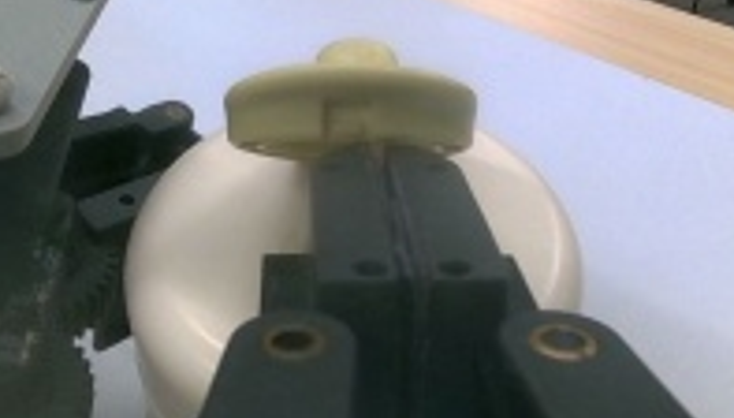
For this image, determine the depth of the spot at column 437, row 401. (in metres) 0.080 m
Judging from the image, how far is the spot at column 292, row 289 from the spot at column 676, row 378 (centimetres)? 20.1 cm
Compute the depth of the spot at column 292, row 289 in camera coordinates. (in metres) 0.086 m
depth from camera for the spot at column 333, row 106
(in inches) 4.0 in
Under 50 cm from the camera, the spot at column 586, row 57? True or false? True
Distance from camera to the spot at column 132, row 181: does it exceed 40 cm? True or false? False
